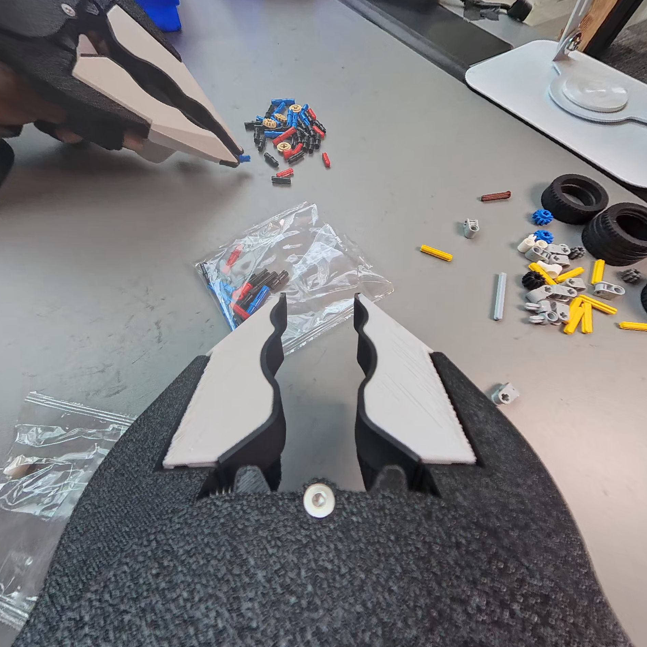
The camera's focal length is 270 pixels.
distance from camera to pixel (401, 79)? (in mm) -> 307 millimetres
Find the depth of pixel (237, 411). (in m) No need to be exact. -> 0.07 metres
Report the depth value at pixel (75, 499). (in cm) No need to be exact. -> 14 centimetres
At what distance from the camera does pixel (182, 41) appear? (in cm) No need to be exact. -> 33 centimetres
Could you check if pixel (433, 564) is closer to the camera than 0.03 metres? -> no
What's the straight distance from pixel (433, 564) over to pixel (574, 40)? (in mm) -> 499 millimetres
